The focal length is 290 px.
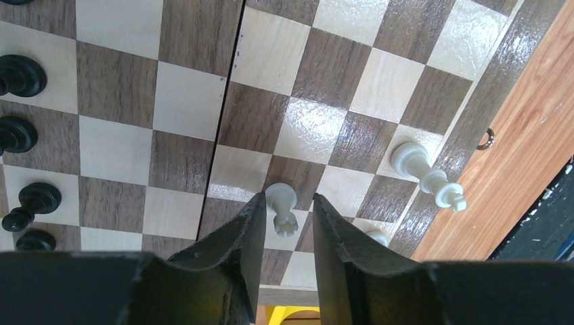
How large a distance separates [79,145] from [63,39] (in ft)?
0.146

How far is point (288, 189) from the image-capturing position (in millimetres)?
155

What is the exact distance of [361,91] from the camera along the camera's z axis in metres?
0.141

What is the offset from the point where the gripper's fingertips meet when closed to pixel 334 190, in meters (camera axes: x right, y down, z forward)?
(0.025, -0.003, 0.016)

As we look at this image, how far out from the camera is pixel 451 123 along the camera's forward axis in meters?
0.158

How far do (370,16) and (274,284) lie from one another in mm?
164

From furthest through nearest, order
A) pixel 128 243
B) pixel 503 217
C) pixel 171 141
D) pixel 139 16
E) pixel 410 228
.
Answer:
pixel 503 217 > pixel 410 228 > pixel 128 243 > pixel 171 141 > pixel 139 16

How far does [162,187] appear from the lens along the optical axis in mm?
146

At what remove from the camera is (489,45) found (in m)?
0.141

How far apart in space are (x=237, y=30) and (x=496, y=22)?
12.0 cm

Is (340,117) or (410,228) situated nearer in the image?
(340,117)

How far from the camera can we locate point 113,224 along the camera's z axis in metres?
0.152

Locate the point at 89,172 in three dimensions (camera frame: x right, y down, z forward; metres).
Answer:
(-0.096, 0.004, 0.137)

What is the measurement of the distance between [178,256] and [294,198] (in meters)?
0.088

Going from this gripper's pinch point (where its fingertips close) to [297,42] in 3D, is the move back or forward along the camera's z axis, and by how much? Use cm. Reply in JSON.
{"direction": "back", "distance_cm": 2.4}

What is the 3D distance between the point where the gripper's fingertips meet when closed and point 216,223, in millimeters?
44

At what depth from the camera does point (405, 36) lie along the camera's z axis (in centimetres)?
13.1

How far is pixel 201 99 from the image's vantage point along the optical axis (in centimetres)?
13.0

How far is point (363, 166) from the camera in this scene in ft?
0.528

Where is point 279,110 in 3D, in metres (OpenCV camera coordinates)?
(-0.006, -0.026, 0.138)

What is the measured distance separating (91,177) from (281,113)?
9.6 centimetres

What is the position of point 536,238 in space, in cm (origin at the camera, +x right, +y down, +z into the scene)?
(21.7, 6.5, 25.7)

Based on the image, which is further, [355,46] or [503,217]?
[503,217]

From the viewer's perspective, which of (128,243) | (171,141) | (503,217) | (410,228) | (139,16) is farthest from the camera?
(503,217)

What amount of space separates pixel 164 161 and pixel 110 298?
11.8 centimetres

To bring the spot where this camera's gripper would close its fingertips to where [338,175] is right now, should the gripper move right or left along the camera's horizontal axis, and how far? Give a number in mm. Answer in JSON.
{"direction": "right", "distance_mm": 27}
